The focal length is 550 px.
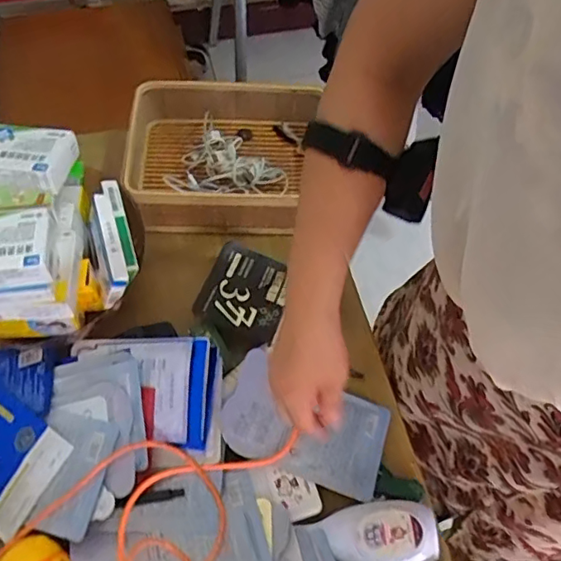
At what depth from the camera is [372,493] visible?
2.026 feet

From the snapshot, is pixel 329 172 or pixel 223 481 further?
pixel 223 481

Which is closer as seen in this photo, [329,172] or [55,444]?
[329,172]

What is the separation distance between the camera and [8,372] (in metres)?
0.652

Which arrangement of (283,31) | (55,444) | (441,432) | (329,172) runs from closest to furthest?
1. (329,172)
2. (55,444)
3. (441,432)
4. (283,31)

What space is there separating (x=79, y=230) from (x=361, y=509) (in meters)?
0.442

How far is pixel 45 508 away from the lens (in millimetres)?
565

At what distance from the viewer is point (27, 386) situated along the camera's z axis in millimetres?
642

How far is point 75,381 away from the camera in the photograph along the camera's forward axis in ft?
2.058

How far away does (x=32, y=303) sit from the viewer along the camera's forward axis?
58.0 cm

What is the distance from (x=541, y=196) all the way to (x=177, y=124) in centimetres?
68.2

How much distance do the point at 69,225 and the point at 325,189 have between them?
0.352m

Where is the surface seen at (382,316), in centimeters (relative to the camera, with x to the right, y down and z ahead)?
(18.5, 6.5, 100.3)

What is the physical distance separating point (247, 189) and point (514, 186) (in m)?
0.503

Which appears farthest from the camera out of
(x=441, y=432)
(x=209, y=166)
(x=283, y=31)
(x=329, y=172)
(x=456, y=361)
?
(x=283, y=31)

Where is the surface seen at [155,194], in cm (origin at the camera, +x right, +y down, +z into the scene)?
(-16.0, -11.0, 71.0)

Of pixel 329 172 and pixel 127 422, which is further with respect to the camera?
pixel 127 422

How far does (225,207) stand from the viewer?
2.429 feet

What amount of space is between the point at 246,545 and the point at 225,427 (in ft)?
0.401

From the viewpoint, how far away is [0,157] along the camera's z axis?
58.3cm

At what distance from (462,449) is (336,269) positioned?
0.993 ft

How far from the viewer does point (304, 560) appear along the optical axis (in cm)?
55.1

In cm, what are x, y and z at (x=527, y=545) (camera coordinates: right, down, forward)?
(28.7, 30.8, 64.5)
